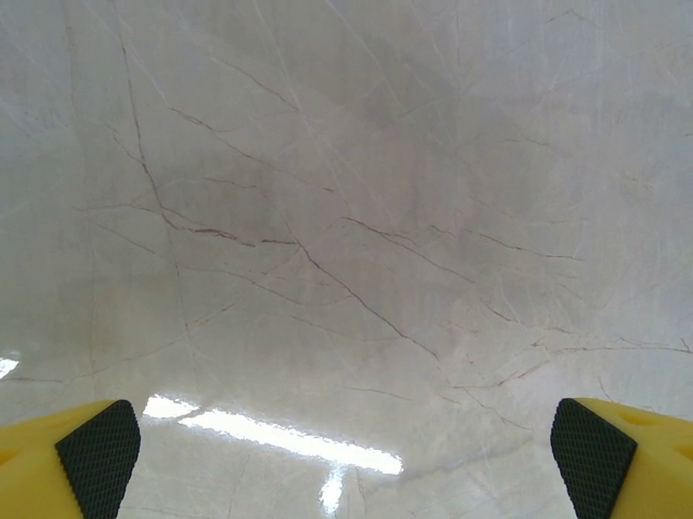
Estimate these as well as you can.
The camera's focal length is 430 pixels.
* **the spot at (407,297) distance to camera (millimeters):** 132
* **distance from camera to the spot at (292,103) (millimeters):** 114
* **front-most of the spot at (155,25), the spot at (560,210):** spot at (155,25)
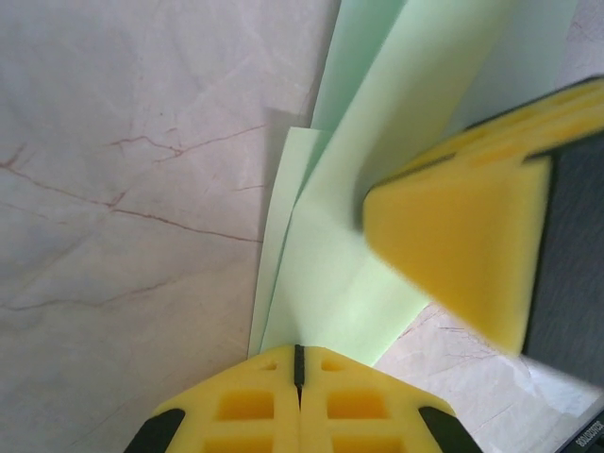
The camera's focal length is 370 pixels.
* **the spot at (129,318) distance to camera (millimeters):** 68
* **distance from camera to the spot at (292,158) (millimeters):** 77
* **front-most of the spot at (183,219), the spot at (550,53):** spot at (183,219)
